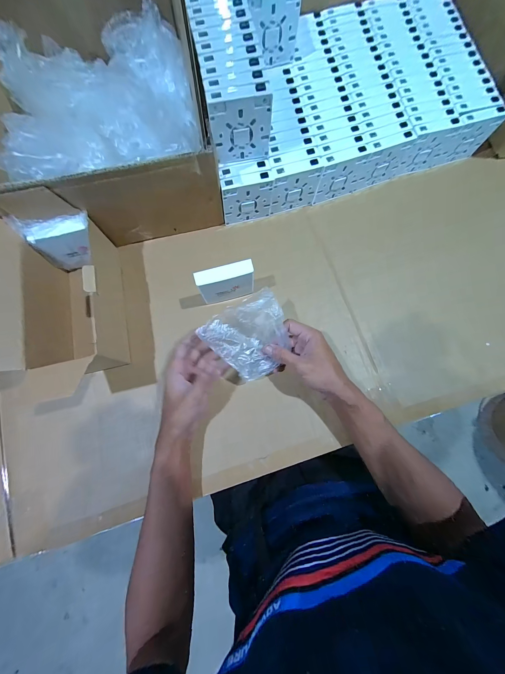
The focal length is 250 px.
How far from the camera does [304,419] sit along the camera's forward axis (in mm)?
402

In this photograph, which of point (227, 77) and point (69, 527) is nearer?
point (227, 77)

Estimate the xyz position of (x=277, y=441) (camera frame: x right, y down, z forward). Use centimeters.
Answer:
(4.0, 16.9, 40.3)

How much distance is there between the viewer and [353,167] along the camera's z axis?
0.432 metres

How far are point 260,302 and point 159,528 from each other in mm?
317

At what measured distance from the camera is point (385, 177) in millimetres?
490

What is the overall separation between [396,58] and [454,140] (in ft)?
0.593

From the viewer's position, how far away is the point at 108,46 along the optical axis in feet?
1.341

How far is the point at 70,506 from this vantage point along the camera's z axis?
362 millimetres

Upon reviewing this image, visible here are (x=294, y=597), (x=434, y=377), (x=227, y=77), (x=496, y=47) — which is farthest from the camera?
(x=496, y=47)

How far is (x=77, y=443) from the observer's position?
0.380 m

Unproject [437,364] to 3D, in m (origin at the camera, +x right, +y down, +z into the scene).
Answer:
(0.314, 0.047, 0.423)

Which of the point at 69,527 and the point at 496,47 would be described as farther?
the point at 496,47

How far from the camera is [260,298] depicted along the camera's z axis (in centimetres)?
34.3

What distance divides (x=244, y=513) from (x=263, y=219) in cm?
52.3

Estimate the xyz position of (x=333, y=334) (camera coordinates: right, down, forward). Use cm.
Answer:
(14.1, -0.5, 43.3)

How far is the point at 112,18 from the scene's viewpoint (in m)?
0.389

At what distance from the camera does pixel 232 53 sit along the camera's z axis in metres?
0.328

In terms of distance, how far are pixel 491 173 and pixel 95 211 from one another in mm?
747

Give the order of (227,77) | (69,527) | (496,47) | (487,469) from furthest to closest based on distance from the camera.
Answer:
(487,469) → (496,47) → (69,527) → (227,77)

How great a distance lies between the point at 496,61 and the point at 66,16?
2.459 feet

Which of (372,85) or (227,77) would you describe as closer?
(227,77)

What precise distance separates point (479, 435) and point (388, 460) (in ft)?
4.063
